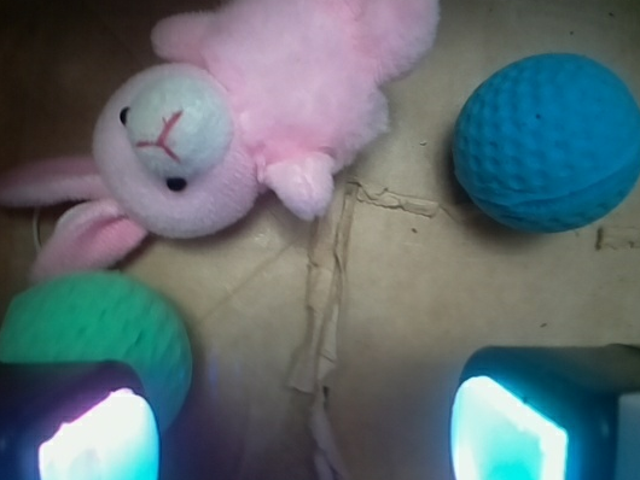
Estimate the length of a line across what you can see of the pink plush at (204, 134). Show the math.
Actual size ≈ 9.3 cm
Edges: (64, 201), (436, 25)
Apparent size = √((436 − 64)² + (201 − 25)²) = 412 px
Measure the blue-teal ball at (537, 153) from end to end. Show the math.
Actual size ≈ 3.9 cm
Edges: (474, 200), (627, 87)
Apparent size = √((627 − 474)² + (200 − 87)²) = 190 px
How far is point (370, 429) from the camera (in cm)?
10.7
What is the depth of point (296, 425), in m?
0.102
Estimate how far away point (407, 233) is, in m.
0.108
